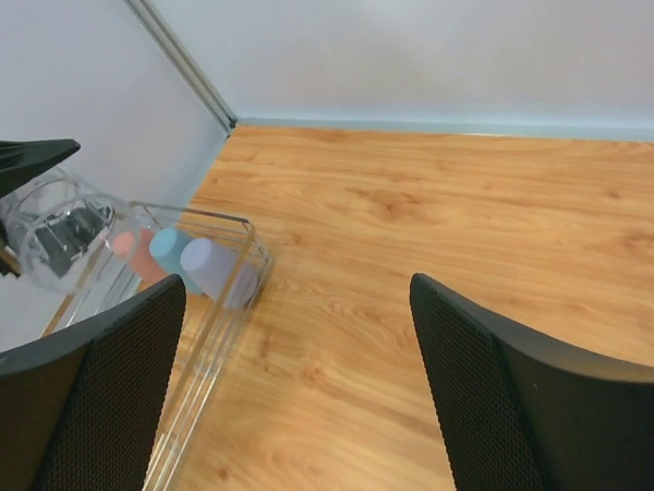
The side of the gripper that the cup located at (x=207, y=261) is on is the left.
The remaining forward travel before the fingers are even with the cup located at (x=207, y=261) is 26 cm.
